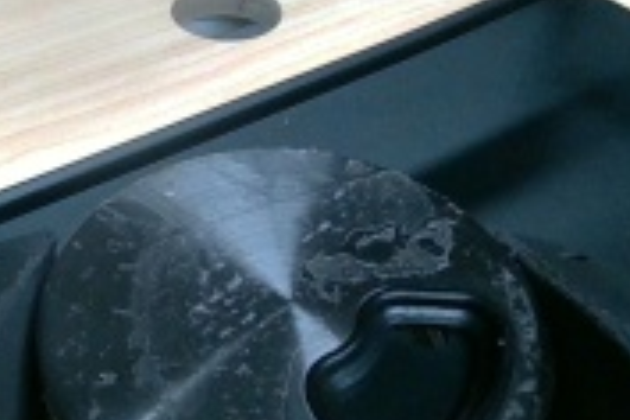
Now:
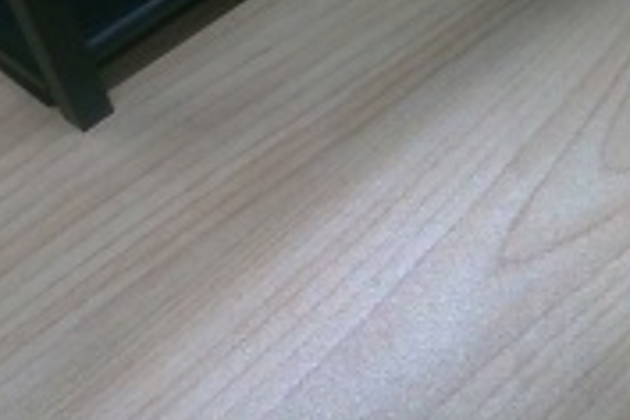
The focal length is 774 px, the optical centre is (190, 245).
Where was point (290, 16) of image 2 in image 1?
out of view
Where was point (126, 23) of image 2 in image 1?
out of view
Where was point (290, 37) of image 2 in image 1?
out of view
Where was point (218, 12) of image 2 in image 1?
out of view
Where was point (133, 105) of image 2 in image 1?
out of view
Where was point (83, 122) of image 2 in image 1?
out of view
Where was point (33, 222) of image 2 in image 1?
out of view
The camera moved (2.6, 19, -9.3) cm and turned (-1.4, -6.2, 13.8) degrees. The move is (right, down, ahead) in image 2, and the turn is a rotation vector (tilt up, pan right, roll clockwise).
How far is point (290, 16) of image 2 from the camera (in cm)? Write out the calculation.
Same point in image 1: out of view, so can't triangulate
Estimated depth ≈ 19.4 cm
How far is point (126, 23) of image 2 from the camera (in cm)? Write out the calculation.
Same point in image 1: out of view, so can't triangulate
Estimated depth ≈ 17.9 cm
